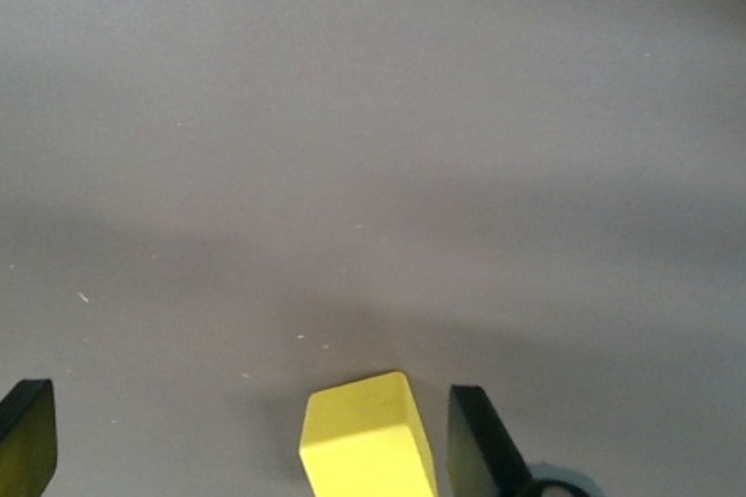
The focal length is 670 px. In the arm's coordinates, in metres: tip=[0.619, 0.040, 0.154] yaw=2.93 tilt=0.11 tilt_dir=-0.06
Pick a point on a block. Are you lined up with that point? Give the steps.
Block: at (371, 458)
Spot straight below the gripper: (311, 238)
Error right in the picture ≈ 0.029 m
Error up in the picture ≈ -0.082 m
Picture right, in the arm's axes = (cos(yaw), sin(yaw)) = (cos(2.93), sin(2.93)) = (-0.978, 0.210)
Picture up, in the arm's axes = (-sin(yaw), cos(yaw)) = (-0.210, -0.978)
Move = error right × picture right + error up × picture up = 0.029 × (-0.978, 0.210) + (-0.082) × (-0.210, -0.978) = (-0.011, 0.086) m
Goal = tip + move = (0.619, 0.040) + (-0.011, 0.086) = (0.608, 0.126) m
Distance to move = √((-0.011)² + 0.086²) = 0.087 m
Lined up (within 0.02 m)? 0.087 ≥ 0.02, so no
